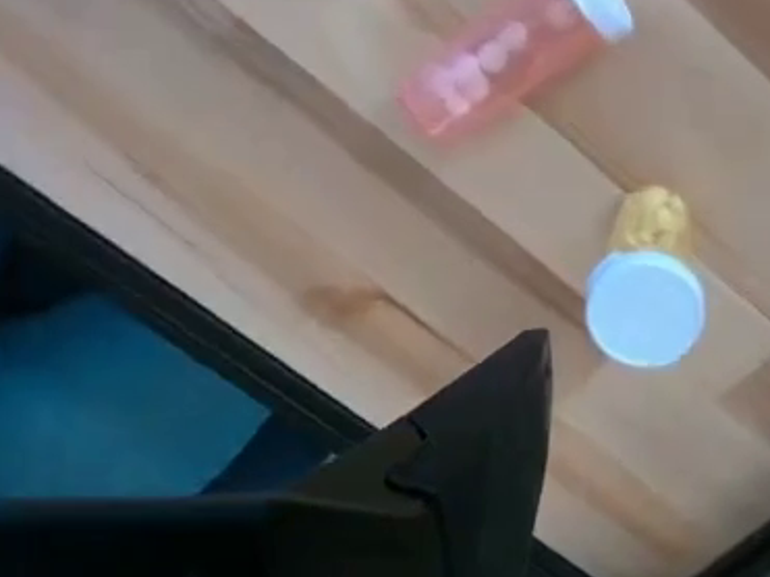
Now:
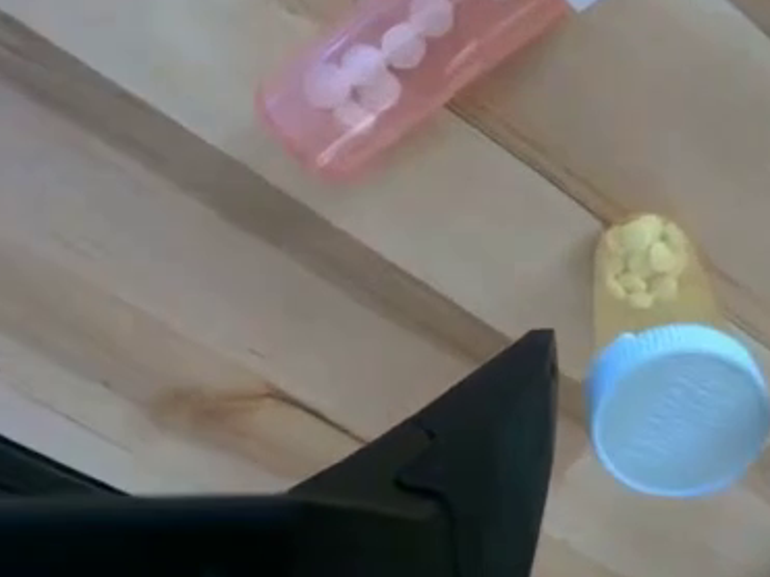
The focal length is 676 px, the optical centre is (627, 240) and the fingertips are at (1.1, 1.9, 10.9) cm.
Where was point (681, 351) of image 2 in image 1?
[645, 263]
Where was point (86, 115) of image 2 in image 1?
[283, 90]
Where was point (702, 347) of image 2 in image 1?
[659, 262]
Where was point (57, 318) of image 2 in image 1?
[249, 228]
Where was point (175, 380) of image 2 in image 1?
[319, 280]
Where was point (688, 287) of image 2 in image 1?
[682, 243]
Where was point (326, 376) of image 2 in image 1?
[421, 288]
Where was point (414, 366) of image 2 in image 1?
[481, 286]
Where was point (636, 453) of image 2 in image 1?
[611, 330]
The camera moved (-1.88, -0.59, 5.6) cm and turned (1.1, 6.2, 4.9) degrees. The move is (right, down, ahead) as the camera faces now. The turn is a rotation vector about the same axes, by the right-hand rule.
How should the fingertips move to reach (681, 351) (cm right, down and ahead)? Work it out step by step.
In image 1: (645, 263)
Lens distortion: small
With the camera's turn undone = (645, 263) rotated by (-1.1, -6.2, -4.9) degrees = (574, 278)
Parallax in x = 574 - 681 = -107 px
Pixels from centre = 574 - 627 = -53 px
Depth = (focal length * move right - pixels from centre * move ahead) / parallax = (676 * (-1.88) - (-53) * 5.6) / (-107) = (-1270.88 - (-296.8)) / (-107) = -974.08 / (-107) = 9.1 cm
Right of the camera = (x - centre x) * depth / focal length = (681 - 627) * 9.1 / 676 = 0.7 cm
Down from the camera = (y - centre y) * depth / focal length = (351 - 240) * 9.1 / 676 = 1.5 cm
From the fingertips = (right, down, depth) - fingertips = (0.7, 1.5, 9.1) - (1.1, 1.9, 10.9) = (-0.4, -0.4, -1.8) cm
Is that point where the fingertips would close? yes
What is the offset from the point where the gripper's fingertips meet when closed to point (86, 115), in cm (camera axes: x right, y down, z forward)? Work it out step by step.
In image 1: (283, 90)
Lens distortion: small
With the camera's turn undone = (283, 90) rotated by (-1.1, -6.2, -4.9) degrees = (175, 129)
Parallax in x = 175 - 86 = 89 px
Pixels from centre = 175 - 627 = -452 px
Depth = (focal length * move right - pixels from centre * move ahead) / parallax = (676 * (-1.88) - (-452) * 5.6) / 89 = (-1270.88 - (-2531.2)) / 89 = 1260.32 / 89 = 14.2 cm
Right of the camera ~ -11.6 cm
Down from the camera ~ -2.7 cm
From the fingertips = (right, down, depth) - fingertips = (-11.6, -2.7, 14.2) - (1.1, 1.9, 10.9) = (-12.7, -4.6, 3.3) cm
Is that point where the fingertips would close? no
